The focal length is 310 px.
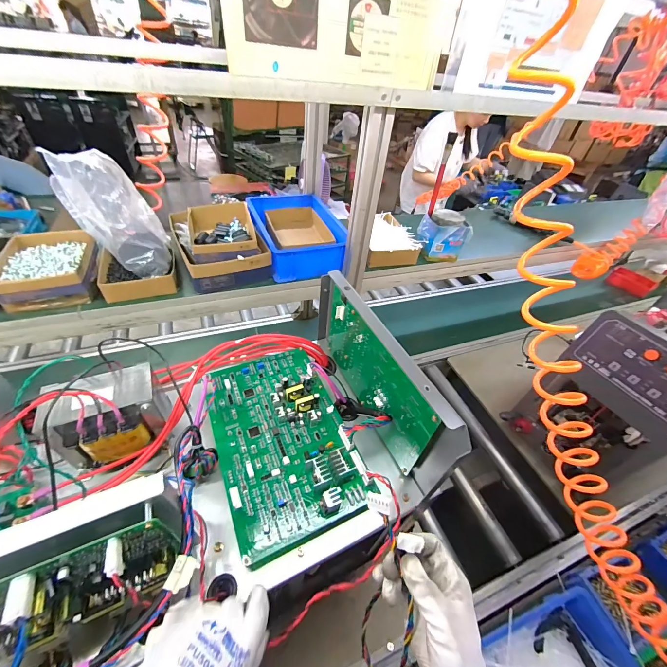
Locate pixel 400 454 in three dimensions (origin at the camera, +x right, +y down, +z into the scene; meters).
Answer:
(0.093, 0.168, 0.422)

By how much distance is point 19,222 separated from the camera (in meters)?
1.507

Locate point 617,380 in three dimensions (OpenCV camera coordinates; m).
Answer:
(0.624, 0.104, 0.667)

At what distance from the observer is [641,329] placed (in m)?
0.635

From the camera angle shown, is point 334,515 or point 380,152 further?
point 380,152

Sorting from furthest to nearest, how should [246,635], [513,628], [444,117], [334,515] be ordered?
[444,117]
[513,628]
[334,515]
[246,635]

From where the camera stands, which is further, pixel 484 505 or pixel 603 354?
pixel 484 505

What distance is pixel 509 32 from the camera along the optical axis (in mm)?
489

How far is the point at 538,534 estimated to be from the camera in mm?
930

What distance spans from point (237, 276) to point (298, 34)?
418mm

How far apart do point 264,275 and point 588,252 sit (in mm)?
1080

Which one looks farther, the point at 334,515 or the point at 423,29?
the point at 423,29

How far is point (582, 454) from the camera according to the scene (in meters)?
0.462

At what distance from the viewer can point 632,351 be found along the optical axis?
25.31 inches

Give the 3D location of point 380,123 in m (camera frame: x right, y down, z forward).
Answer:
(0.080, -0.354, 0.522)

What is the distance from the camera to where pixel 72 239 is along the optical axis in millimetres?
682

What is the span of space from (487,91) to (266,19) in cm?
37.8

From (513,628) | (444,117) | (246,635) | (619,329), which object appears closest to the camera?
(246,635)

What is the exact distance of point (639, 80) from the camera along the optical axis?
1174mm

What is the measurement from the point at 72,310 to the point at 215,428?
433 millimetres

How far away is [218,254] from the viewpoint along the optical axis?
644 mm

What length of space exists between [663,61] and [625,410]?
141.5 cm

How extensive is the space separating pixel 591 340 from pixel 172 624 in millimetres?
879
